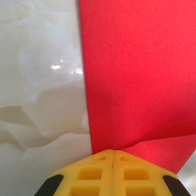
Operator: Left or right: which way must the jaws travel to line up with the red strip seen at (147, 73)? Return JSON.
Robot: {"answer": "right"}
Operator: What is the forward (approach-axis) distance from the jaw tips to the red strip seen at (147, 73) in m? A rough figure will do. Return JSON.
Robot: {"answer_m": 0.02}
